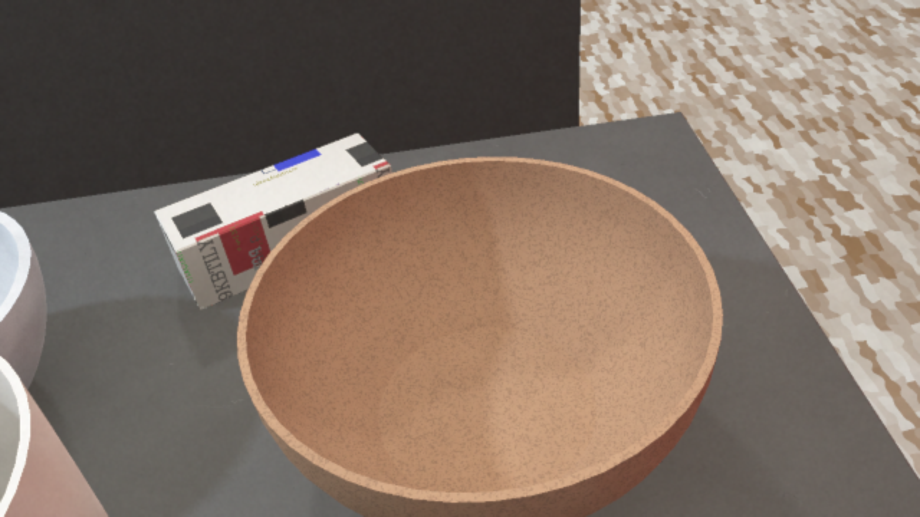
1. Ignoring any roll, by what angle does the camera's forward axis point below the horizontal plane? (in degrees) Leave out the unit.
41
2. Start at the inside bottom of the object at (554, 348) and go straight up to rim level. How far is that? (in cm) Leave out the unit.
6.6
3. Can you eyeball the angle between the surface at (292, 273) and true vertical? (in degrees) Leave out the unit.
8
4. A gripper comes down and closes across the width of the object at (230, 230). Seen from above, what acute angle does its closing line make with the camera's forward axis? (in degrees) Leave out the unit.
31
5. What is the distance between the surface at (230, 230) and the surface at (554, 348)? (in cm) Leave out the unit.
16.3
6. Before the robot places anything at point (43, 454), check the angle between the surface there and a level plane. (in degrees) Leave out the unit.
90
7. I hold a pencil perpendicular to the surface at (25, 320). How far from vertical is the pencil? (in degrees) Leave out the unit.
82
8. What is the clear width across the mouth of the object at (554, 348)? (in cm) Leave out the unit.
16.7
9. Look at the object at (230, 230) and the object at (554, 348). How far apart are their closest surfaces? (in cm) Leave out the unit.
5.1
